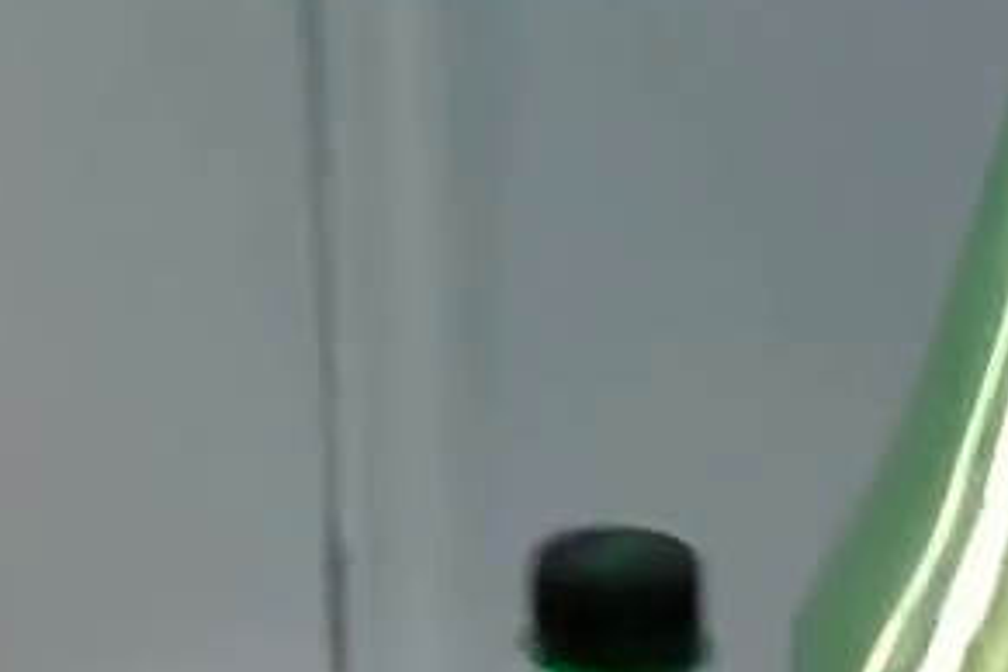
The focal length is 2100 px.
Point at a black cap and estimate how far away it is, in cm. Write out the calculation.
Pixel: (611, 587)
Opposite edges: (531, 602), (697, 602)
Span in pixels = 697 - 531 = 166 px
Physical span: about 2.6 cm
Distance = focal length * physical span / span in pixels = 2100 * 2.6 / 166 = 32.9 cm
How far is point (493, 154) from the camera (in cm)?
55.3
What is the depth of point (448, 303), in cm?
57.6
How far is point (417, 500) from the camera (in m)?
0.601
